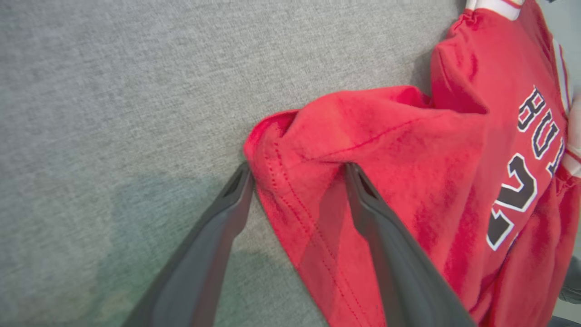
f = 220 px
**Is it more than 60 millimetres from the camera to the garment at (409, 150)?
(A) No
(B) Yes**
(B) Yes

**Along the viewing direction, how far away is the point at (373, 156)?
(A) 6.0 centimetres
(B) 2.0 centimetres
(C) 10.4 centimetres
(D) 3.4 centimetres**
(C) 10.4 centimetres

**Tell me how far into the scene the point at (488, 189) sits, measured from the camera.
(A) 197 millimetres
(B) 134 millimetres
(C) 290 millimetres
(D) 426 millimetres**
(B) 134 millimetres

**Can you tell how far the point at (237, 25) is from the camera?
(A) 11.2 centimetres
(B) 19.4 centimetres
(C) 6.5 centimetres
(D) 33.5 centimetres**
(A) 11.2 centimetres

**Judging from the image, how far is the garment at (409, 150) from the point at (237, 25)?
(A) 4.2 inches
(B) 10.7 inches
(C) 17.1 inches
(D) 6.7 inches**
(A) 4.2 inches

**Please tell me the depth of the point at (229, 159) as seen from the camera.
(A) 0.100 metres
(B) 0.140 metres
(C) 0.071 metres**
(A) 0.100 metres

